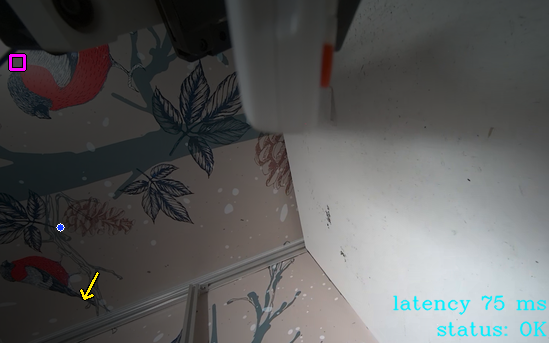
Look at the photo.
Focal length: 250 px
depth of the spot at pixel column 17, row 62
70.5 cm

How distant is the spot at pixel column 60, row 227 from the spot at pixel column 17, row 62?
40.6 cm

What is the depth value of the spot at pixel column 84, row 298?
82.4 cm

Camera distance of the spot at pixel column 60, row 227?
77.5 cm

